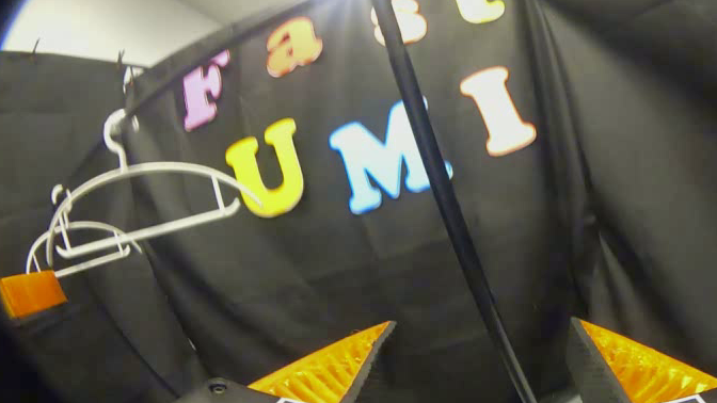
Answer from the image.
The z-distance from the camera to the spot at pixel (x=566, y=59) is 793 mm.
Of the spot at pixel (x=557, y=105) and the spot at pixel (x=710, y=31), the one in front from the camera's view is the spot at pixel (x=710, y=31).
Measured from the camera, the spot at pixel (x=670, y=124) is 493 mm away.
Seen from the camera, the spot at pixel (x=512, y=170) lies at a depth of 904 mm.
By my estimate, the spot at pixel (x=631, y=308) is 685 mm from the camera.
The depth of the spot at pixel (x=285, y=272) is 1088 mm.
